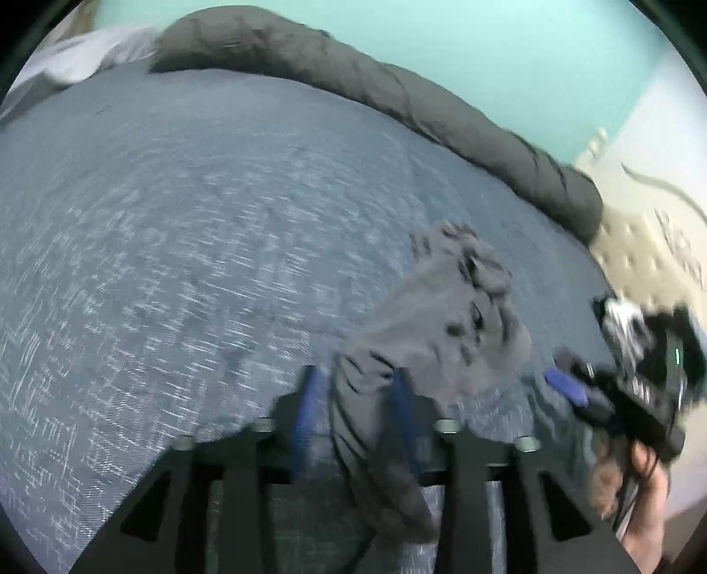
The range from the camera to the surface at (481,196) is 553 millimetres.
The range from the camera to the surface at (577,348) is 355 millimetres.
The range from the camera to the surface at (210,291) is 160 millimetres.
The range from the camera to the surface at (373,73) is 581 millimetres.
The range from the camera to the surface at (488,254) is 280 millimetres.
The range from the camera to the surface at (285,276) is 193 millimetres.
